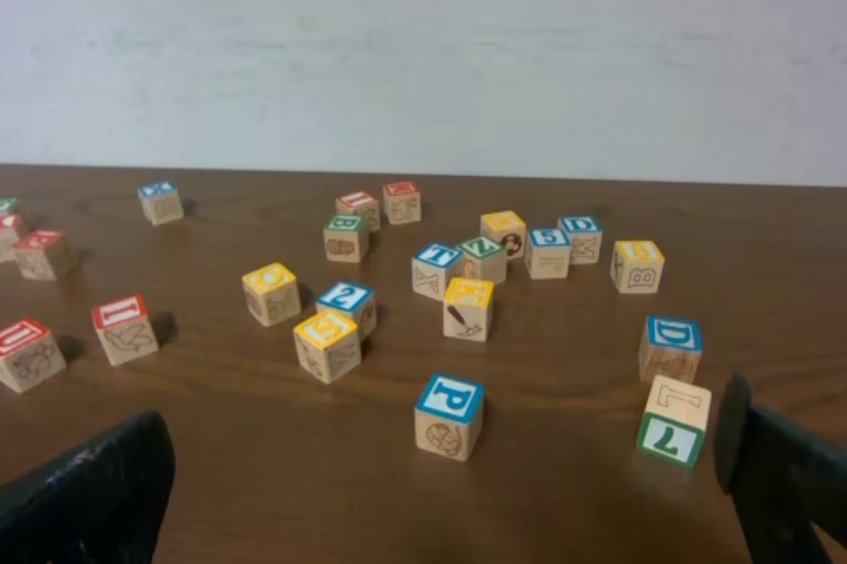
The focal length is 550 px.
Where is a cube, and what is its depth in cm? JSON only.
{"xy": [451, 402], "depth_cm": 28.6}
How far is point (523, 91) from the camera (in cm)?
56.7
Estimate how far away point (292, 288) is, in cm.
38.7
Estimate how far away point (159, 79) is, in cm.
59.5
